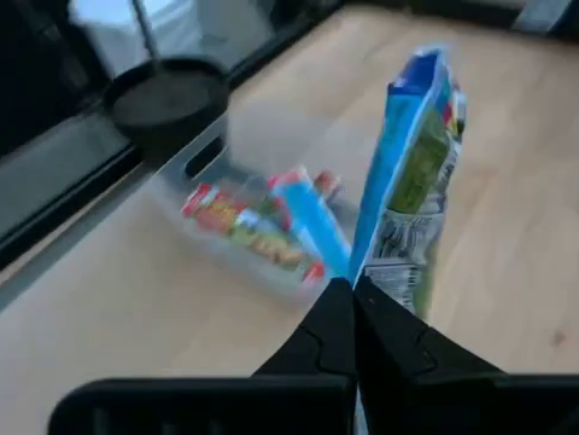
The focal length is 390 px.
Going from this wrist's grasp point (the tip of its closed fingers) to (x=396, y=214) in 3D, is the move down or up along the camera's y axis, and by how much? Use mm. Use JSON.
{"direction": "up", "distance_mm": 21}

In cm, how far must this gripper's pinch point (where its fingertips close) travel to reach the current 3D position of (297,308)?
21.8

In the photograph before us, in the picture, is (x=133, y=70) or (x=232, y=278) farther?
(x=133, y=70)

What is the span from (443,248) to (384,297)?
0.898 ft

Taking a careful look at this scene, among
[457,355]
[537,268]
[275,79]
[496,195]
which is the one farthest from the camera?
[275,79]

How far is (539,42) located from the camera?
0.53 meters

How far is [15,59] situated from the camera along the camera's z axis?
125.0 cm

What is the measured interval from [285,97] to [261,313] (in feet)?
1.00

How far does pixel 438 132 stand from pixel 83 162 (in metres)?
0.44

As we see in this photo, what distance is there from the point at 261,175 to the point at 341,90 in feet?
0.59

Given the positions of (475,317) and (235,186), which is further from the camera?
(235,186)

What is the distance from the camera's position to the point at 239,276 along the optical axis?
0.35 m

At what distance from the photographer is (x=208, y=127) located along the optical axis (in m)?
0.36

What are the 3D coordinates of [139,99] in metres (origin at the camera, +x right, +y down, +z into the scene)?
(-0.148, -0.117, 0.395)

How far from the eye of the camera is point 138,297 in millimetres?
346

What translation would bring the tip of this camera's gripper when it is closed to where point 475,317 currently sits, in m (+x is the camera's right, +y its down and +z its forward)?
(0.129, 0.057, 0.186)

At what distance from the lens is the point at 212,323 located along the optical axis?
12.64 inches

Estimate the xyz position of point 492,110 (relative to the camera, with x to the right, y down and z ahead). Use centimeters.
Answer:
(24.1, -12.7, 44.9)

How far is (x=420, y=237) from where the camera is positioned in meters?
0.11

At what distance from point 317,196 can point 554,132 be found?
0.28 meters

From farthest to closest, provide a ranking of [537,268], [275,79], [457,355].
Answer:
[275,79], [537,268], [457,355]

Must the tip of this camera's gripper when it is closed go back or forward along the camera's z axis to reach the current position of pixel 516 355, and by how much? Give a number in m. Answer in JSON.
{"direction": "forward", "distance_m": 0.164}

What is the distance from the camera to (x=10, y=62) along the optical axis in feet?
4.05

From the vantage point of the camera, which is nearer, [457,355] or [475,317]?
[457,355]

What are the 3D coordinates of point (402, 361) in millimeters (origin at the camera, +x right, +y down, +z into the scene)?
(18, 23, 62)

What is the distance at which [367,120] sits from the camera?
18.32 inches

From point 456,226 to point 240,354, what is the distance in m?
0.22
